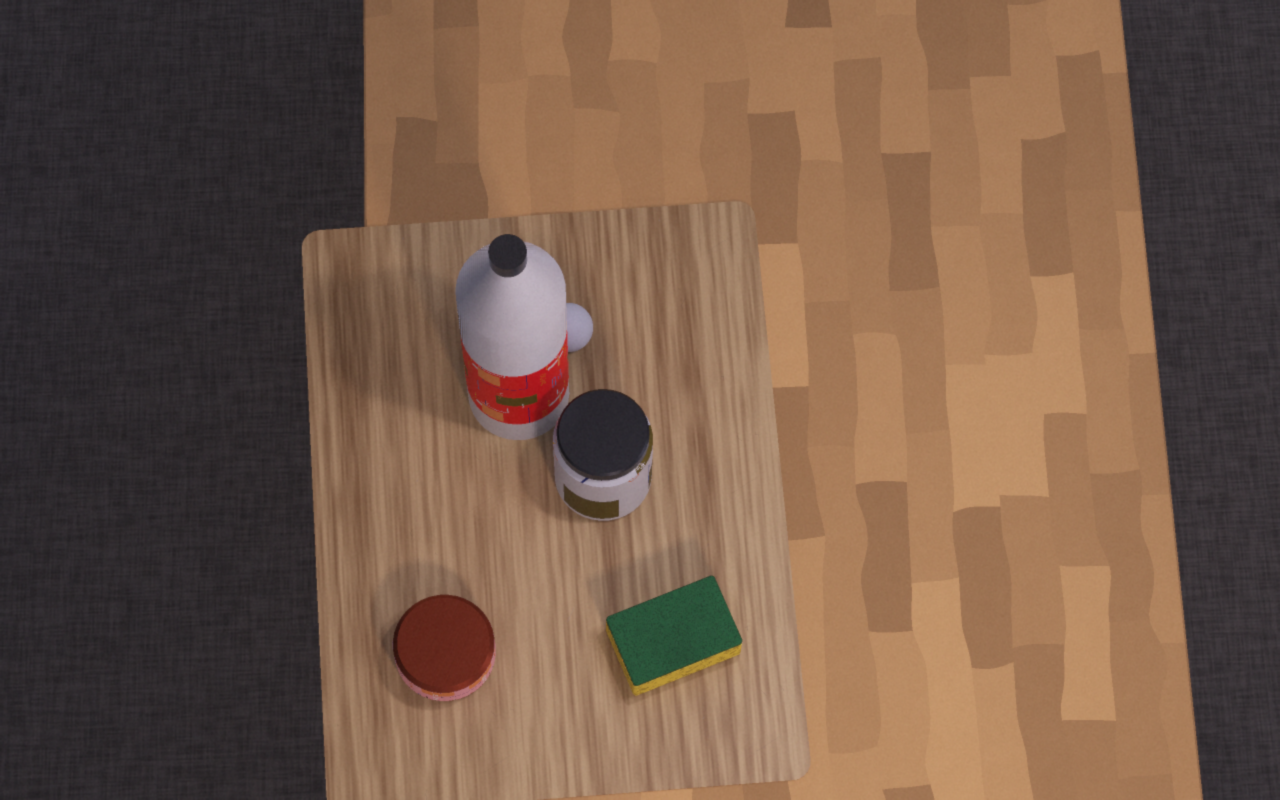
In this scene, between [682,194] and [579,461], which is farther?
[682,194]

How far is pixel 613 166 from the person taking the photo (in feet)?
8.84

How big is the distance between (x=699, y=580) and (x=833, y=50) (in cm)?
53.2

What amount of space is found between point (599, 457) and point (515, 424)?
0.386ft

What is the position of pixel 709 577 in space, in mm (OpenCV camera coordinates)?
(58, 149, 2521)

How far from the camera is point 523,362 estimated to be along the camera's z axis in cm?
242.9

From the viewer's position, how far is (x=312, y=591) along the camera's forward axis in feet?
11.39

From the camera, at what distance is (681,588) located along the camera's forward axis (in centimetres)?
251.7

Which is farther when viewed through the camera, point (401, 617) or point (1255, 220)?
point (1255, 220)

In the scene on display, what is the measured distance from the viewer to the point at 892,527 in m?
2.58

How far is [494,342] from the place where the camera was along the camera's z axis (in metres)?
2.39

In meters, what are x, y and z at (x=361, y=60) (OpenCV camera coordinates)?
(-0.343, -0.419, 3.708)

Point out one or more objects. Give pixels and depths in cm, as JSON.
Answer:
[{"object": "sponge", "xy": [673, 635], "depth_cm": 250.3}, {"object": "bottle", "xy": [514, 337], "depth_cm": 238.0}]

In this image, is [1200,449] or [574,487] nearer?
[574,487]

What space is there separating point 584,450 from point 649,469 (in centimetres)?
7.6

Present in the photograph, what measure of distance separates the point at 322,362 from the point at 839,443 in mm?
456

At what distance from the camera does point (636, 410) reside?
2.49 meters

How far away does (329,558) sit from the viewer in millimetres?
2562
